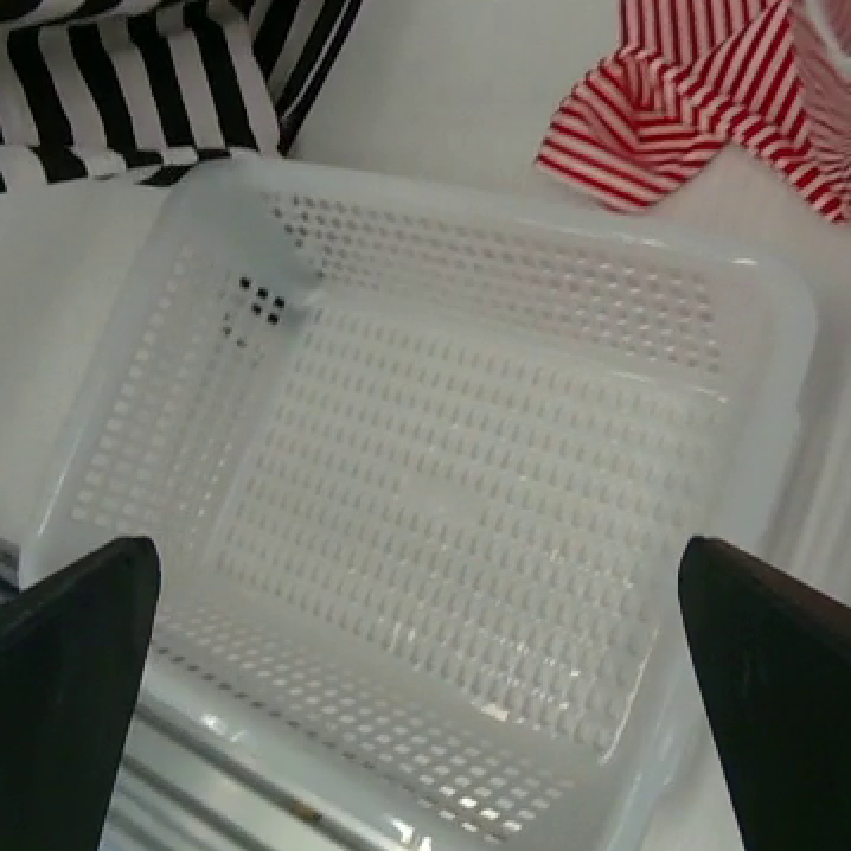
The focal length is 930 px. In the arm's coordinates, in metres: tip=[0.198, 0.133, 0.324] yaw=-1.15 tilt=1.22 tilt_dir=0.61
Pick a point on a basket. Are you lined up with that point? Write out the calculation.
Basket: pixel (442, 444)
Spot straight below the gripper: (741, 660)
Offset right in the image: about -0.146 m
Offset up in the image: about 0.120 m
Image right, in the arm's axes = (cos(yaw), sin(yaw)) = (cos(-1.15), sin(-1.15)) = (0.408, -0.913)
Image up, in the arm's axes = (-sin(yaw), cos(yaw)) = (0.913, 0.408)
Move = offset right * image right + offset up * image up = -0.146 * (0.408, -0.913) + 0.120 * (0.913, 0.408) = (0.050, 0.182) m
Target = tip + move = (0.198, 0.133) + (0.050, 0.182) = (0.248, 0.315) m
Length of the move = sqrt(0.050^2 + 0.182^2) = 0.189 m
Lined up (within 0.02 m)? 0.189 >= 0.02, so no
